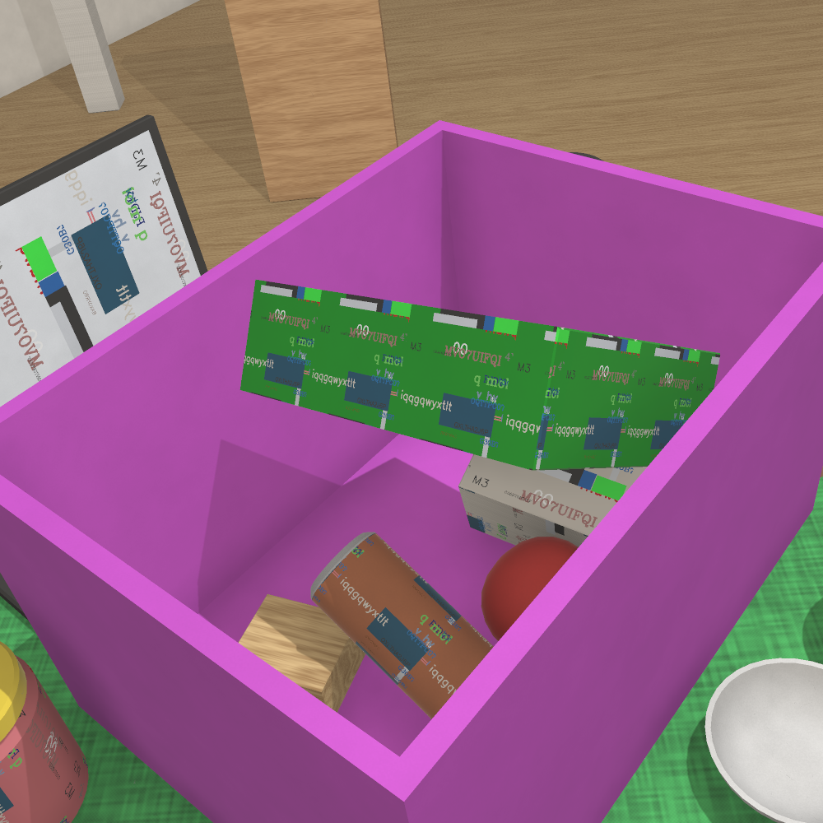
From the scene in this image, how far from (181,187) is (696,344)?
2.647 meters

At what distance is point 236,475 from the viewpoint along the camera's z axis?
0.646m

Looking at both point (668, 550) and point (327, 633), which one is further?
point (327, 633)

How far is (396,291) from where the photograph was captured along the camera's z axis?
70.9 cm

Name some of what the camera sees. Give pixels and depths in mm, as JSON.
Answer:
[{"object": "box", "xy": [474, 378], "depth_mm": 443}]

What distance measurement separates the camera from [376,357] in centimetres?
48.3

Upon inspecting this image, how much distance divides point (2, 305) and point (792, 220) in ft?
1.842

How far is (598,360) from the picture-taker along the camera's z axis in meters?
0.443

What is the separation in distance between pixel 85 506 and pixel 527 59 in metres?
3.267

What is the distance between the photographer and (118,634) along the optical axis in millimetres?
445

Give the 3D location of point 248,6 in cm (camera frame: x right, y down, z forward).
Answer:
(-41.8, -103.6, 254.4)

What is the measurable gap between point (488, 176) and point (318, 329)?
23.1 centimetres

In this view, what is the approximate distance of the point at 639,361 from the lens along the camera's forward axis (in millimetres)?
469

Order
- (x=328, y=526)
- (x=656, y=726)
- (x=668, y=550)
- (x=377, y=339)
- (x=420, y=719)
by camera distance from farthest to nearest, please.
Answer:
(x=328, y=526) > (x=420, y=719) > (x=656, y=726) > (x=377, y=339) > (x=668, y=550)

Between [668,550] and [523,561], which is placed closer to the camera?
[668,550]

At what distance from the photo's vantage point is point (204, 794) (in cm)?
52.7

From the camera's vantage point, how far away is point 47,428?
51.6 cm

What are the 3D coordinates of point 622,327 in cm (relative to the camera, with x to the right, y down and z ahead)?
(14.4, -5.7, 68.1)
